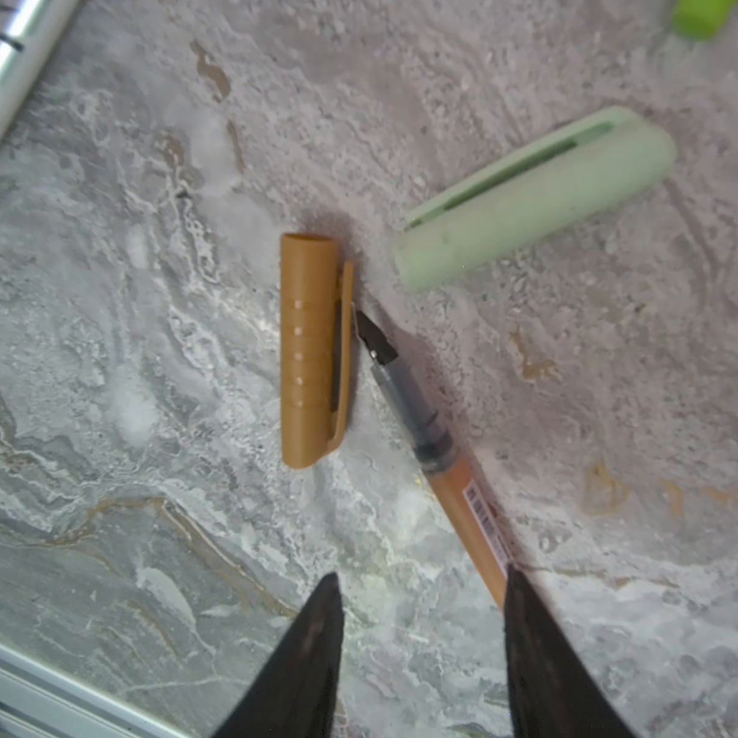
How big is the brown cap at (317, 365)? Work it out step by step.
Actual span ≈ 5.6 cm
Opposite edges: (317, 235), (317, 460)
Span in pixels = 460 - 235 = 225 px
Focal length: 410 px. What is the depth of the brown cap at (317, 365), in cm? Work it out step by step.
Depth = focal length × actual span / span in pixels = 410 × 5.6 / 225 = 10.2 cm
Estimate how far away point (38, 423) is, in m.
0.133
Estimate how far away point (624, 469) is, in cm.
11.3
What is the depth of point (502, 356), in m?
0.107
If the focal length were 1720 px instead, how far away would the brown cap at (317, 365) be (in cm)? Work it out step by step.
Depth = focal length × actual span / span in pixels = 1720 × 5.6 / 225 = 42.8 cm
